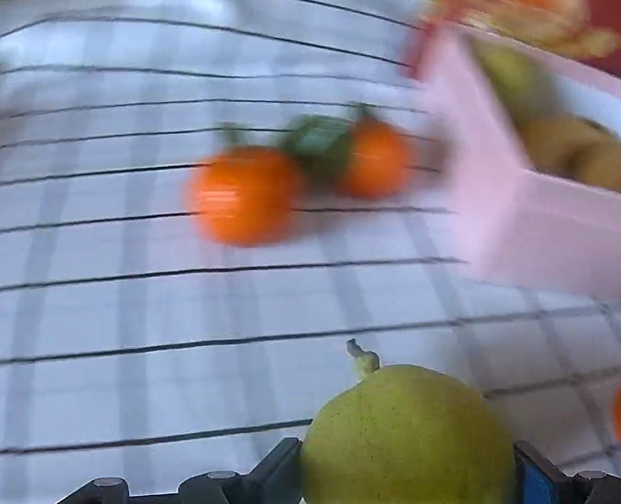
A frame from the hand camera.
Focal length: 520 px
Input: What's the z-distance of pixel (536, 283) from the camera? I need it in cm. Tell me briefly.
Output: The distance from the camera to pixel (536, 283) is 24.6 cm.
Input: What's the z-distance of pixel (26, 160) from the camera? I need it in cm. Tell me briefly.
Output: The distance from the camera to pixel (26, 160) is 26.7 cm.
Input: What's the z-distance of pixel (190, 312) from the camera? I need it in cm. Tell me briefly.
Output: The distance from the camera to pixel (190, 312) is 20.9 cm.
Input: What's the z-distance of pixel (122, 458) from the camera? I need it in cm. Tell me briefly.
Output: The distance from the camera to pixel (122, 458) is 16.0 cm.
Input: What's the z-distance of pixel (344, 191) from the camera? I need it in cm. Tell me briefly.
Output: The distance from the camera to pixel (344, 191) is 28.2 cm.
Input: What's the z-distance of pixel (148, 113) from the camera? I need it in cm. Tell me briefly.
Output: The distance from the camera to pixel (148, 113) is 31.4 cm.
